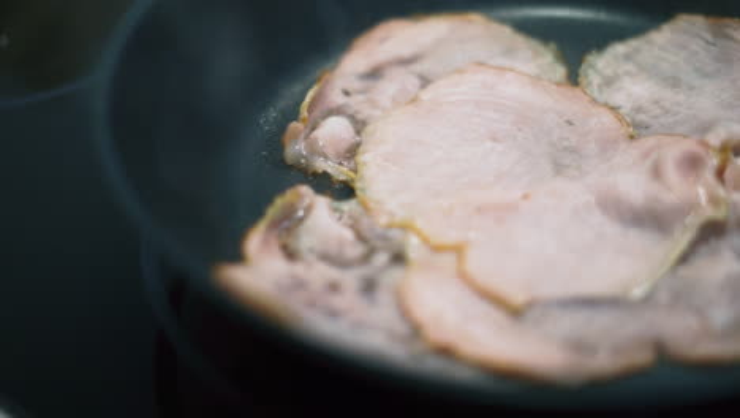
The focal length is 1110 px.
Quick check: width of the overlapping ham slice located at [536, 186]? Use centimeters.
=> Approximately 7.4 centimeters
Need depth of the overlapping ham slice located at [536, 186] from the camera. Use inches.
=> Approximately 14.6 inches
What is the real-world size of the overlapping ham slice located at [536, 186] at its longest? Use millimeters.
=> Approximately 120 millimeters
